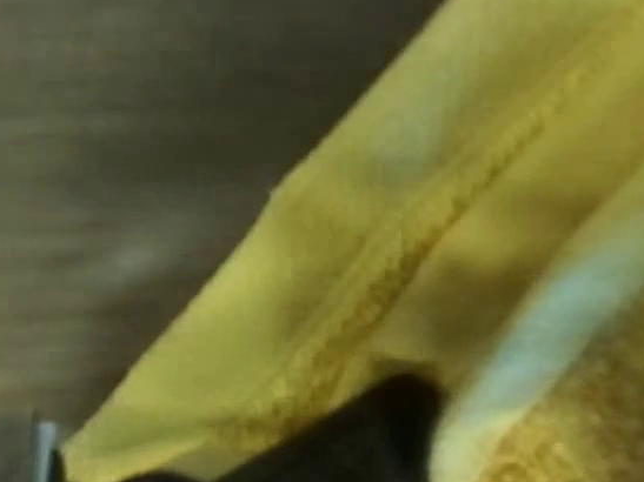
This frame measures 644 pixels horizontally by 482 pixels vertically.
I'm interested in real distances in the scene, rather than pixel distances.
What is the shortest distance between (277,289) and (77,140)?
0.117ft

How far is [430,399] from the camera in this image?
11.5cm

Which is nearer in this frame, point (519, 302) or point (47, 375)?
point (519, 302)

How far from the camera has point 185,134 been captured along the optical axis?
127 mm

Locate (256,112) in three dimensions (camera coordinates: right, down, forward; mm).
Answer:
(-9, -18, 125)

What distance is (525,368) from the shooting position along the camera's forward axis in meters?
0.105

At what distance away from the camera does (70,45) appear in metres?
0.124

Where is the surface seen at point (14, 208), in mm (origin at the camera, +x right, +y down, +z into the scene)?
(-43, -5, 133)

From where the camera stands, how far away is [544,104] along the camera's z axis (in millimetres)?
104

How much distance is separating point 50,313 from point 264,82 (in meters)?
0.049

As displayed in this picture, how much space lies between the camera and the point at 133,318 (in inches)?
5.43

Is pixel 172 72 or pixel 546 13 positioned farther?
pixel 172 72

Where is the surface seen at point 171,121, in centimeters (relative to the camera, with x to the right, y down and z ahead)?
(-2.1, -1.7, 12.7)

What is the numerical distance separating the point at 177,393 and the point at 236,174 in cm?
3.2

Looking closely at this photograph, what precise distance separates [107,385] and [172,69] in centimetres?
5.1

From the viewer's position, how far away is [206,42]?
12.3cm

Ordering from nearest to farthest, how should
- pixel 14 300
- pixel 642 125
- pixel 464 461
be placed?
pixel 642 125 → pixel 464 461 → pixel 14 300

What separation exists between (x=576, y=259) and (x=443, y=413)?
0.029 metres

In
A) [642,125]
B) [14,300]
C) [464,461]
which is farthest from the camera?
[14,300]

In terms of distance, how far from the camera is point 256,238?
121mm

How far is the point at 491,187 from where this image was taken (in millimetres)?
107

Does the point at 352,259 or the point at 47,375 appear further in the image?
the point at 47,375

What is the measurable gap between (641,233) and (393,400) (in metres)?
0.040
